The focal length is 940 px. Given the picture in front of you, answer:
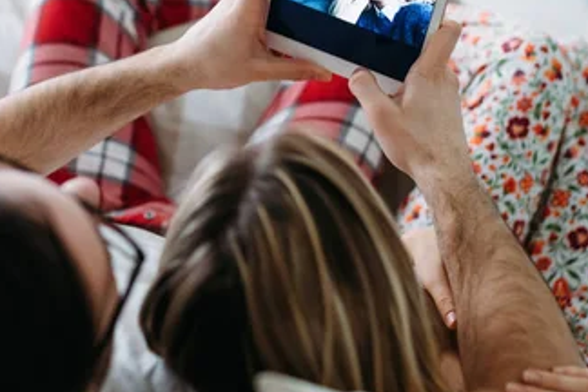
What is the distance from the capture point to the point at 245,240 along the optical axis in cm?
56

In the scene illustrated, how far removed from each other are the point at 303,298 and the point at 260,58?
1.46 feet

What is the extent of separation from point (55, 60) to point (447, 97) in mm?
663

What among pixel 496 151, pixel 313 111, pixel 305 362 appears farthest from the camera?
pixel 313 111

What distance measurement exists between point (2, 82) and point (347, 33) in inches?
33.3

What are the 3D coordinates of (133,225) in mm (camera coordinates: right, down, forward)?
(-206, 39, 1193)

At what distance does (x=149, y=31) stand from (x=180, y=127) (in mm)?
167

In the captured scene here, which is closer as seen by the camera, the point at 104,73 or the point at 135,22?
the point at 104,73

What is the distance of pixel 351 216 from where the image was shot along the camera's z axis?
0.59 m

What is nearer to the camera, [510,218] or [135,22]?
[510,218]

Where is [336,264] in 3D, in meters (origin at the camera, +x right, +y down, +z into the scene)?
(0.03, 0.04, 0.58)

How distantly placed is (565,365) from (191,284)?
35cm

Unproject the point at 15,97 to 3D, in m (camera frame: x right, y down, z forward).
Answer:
(-0.28, -0.10, 0.93)

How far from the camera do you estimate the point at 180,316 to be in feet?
1.92

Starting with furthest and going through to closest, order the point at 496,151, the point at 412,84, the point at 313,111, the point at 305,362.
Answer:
the point at 313,111 > the point at 496,151 > the point at 412,84 > the point at 305,362

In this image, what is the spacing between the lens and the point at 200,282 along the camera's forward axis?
566 mm

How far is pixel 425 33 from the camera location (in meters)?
0.88

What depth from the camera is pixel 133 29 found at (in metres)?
1.46

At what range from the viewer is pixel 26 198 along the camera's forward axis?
20.3 inches

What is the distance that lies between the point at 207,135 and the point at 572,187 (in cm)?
59

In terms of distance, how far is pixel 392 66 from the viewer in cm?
92

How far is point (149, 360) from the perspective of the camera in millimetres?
684

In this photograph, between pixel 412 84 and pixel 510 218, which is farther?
pixel 510 218
